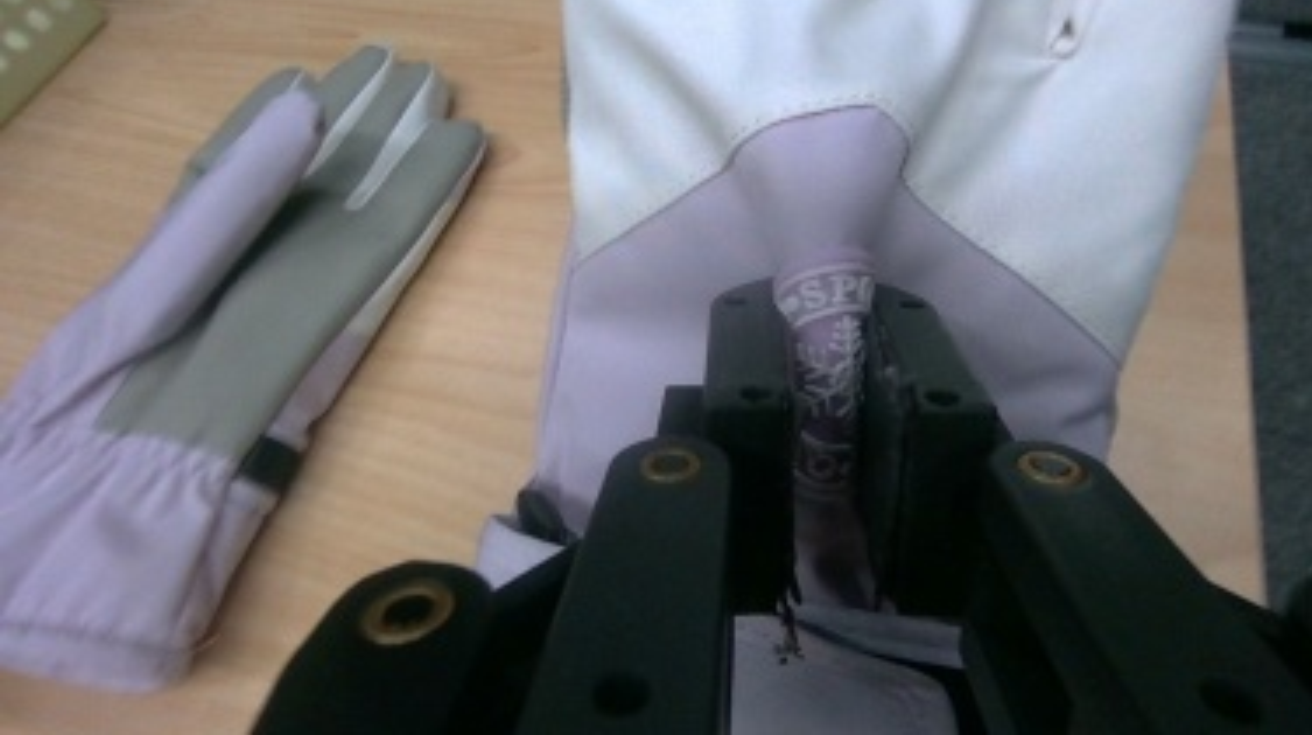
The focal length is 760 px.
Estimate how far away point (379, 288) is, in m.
0.270
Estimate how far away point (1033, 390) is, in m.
0.126
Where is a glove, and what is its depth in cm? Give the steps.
Position in the image: (176, 386)
Edge pixels: (94, 294), (311, 422)
Span in the image = sqrt((311 - 94)**2 + (422 - 294)**2) = 252 px
Real span ~ 8.1 cm
Distance from the camera = focal length * real span / span in the image = 760 * 8.1 / 252 = 24.4 cm
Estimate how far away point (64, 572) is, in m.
0.209
